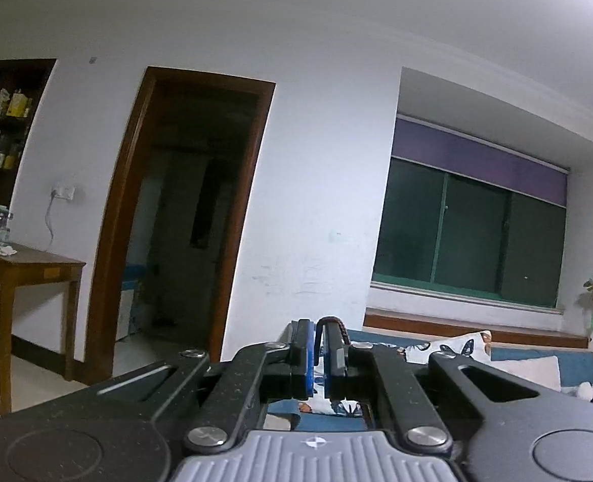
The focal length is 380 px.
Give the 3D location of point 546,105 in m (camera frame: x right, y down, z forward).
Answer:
(1.904, -1.045, 2.287)

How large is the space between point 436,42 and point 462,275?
185.5cm

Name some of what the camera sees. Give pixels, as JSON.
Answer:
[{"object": "brown shoelace", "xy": [337, 321]}]

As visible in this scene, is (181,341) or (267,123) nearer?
(267,123)

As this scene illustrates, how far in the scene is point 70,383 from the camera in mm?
1951

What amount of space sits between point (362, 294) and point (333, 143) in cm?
90.7

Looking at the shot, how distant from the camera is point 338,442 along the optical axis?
6.2 centimetres

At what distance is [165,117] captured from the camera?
2708mm

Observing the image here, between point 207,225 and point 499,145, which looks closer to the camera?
point 499,145

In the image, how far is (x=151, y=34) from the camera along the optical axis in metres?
2.147

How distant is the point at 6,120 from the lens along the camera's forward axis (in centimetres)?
213.4

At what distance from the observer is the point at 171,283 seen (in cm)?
415.8

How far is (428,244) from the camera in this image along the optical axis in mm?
2899

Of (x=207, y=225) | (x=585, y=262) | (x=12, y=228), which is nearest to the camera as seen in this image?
(x=12, y=228)

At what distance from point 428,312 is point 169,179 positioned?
10.404 feet

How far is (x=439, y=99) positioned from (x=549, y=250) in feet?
5.784

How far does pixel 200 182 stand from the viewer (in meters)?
4.227

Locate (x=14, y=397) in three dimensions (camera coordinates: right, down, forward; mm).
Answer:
(-1569, 855, 1502)
